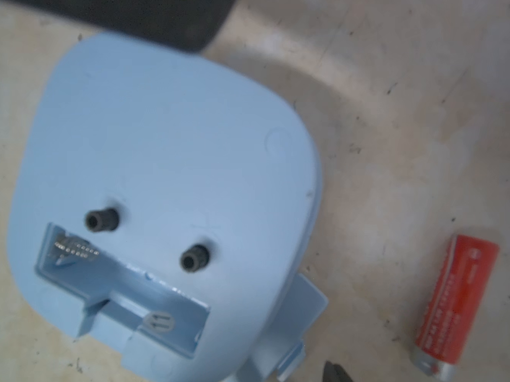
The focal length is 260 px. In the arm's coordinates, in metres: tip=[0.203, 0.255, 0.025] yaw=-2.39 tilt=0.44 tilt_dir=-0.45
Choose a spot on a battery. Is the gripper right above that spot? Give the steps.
Battery: at (456, 308)
Where the gripper would land: (266, 356)
Gap right in the picture ≈ 0.064 m
Gap up in the picture ≈ 0.025 m
Picture right, in the arm's axes = (cos(yaw), sin(yaw)) = (cos(-2.39), sin(-2.39)) = (-0.731, -0.683)
Picture up, in the arm's axes = (-sin(yaw), cos(yaw)) = (0.683, -0.731)
Move = gap right × picture right + gap up × picture up = 0.064 × (-0.731, -0.683) + 0.025 × (0.683, -0.731) = (-0.030, -0.062) m
Goal = tip + move = (0.203, 0.255) + (-0.030, -0.062) = (0.173, 0.193) m
Length of the move = √((-0.030)² + (-0.062)²) = 0.069 m
Lined up (within 0.02 m)? 0.069 ≥ 0.02, so no
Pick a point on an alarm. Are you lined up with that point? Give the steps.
Alarm: at (157, 158)
Where the gripper would land: (266, 356)
Gap right in the picture ≈ -0.026 m
Gap up in the picture ≈ 0.068 m
Picture right, in the arm's axes = (cos(yaw), sin(yaw)) = (cos(-2.39), sin(-2.39)) = (-0.731, -0.683)
Picture up, in the arm's axes = (-sin(yaw), cos(yaw)) = (0.683, -0.731)
Move = gap right × picture right + gap up × picture up = -0.026 × (-0.731, -0.683) + 0.068 × (0.683, -0.731) = (0.065, -0.032) m
Goal = tip + move = (0.203, 0.255) + (0.065, -0.032) = (0.268, 0.223) m
Length of the move = √(0.065² + (-0.032)²) = 0.072 m
Lined up (within 0.02 m)? 0.072 ≥ 0.02, so no
